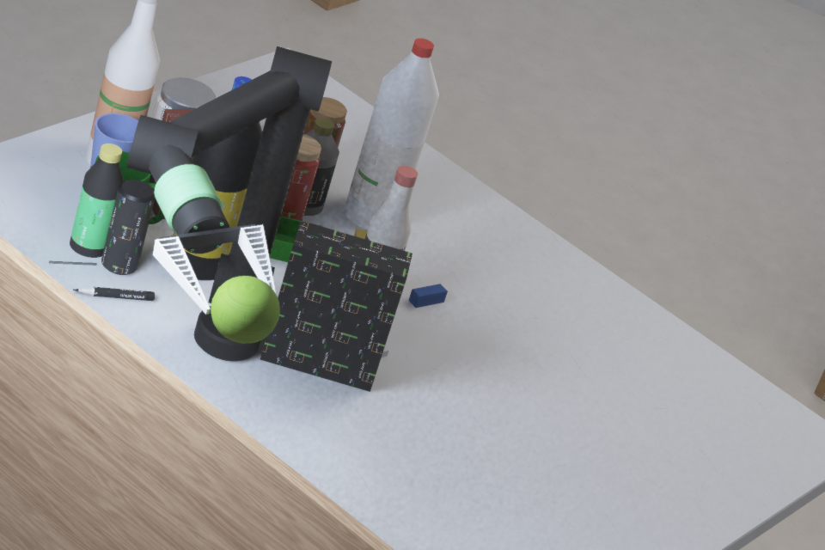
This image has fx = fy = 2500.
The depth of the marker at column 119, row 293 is 3.49 meters.
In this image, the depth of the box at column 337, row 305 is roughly 3.40 meters.
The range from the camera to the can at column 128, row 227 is 3.50 meters.
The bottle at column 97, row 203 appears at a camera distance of 3.51 meters.
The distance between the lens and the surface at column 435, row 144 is 5.46 meters.
